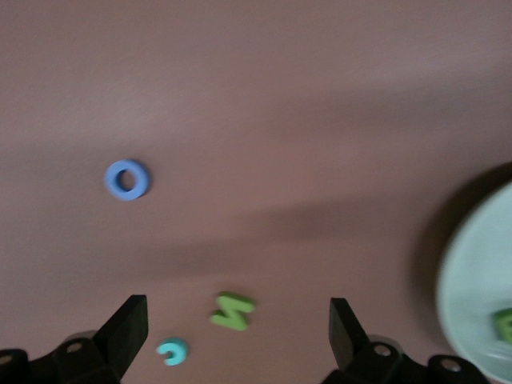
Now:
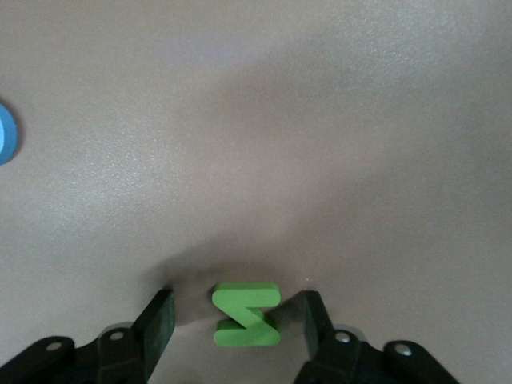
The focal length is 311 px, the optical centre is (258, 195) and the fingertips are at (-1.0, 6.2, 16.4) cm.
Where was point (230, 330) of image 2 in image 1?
[221, 316]
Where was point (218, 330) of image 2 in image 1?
[213, 315]
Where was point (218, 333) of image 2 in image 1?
[213, 316]
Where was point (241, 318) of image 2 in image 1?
[229, 313]
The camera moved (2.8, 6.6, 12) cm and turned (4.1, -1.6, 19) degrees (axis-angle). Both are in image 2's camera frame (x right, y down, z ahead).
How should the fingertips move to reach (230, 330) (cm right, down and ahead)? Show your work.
Same point in image 1: (221, 316)
Lens distortion: small
With the camera's turn undone = (221, 316) rotated by (-4.1, 1.6, -19) degrees = (275, 346)
Disparity in x = 275 - 230 = 45 px
Pixels from centre = 275 - 258 = 17 px
Depth = (focal length × move right - pixels from centre × move ahead) / disparity = (311 × 2.8 - 17 × 12) / 45 = (870.8 - 204) / 45 = 666.8 / 45 = 14.8 cm
Right of the camera = (x - centre x) × depth / focal length = (230 - 258) × 14.8 / 311 = -1.3 cm
Down from the camera = (y - centre y) × depth / focal length = (330 - 195) × 14.8 / 311 = 6.4 cm
Offset = (right, down, depth) - fingertips = (-1.3, 6.4, 14.8) - (-1.0, 6.2, 16.4) = (-0.3, 0.2, -1.6) cm
Would closing now pinch that exact spot? yes
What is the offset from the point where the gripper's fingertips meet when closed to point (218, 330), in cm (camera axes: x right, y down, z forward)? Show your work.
Same point in image 1: (213, 315)
Lens distortion: small
With the camera's turn undone = (213, 315) rotated by (-4.1, 1.6, -19) degrees = (267, 348)
Disparity in x = 267 - 218 = 49 px
Pixels from centre = 267 - 258 = 9 px
Depth = (focal length × move right - pixels from centre × move ahead) / disparity = (311 × 2.8 - 9 × 12) / 49 = (870.8 - 108) / 49 = 762.8 / 49 = 15.6 cm
Right of the camera = (x - centre x) × depth / focal length = (218 - 258) × 15.6 / 311 = -2.0 cm
Down from the camera = (y - centre y) × depth / focal length = (330 - 195) × 15.6 / 311 = 6.8 cm
Offset = (right, down, depth) - fingertips = (-2.0, 6.8, 15.6) - (-1.0, 6.2, 16.4) = (-1.0, 0.6, -0.8) cm
Would closing now pinch that exact spot? yes
